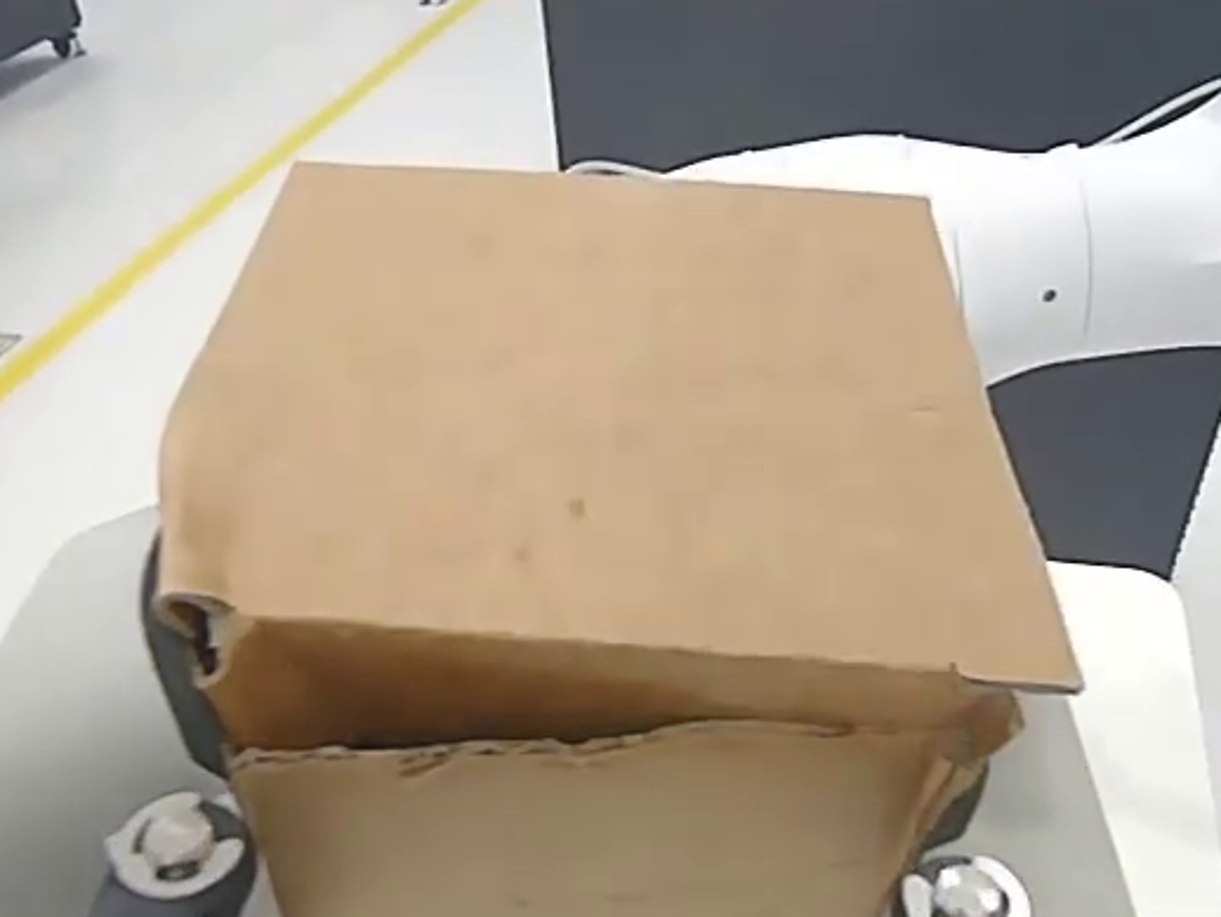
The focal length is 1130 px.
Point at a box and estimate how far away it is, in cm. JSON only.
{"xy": [606, 576], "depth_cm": 9.7}
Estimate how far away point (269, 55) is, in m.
4.294
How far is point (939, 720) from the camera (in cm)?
9.6
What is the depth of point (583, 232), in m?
0.133
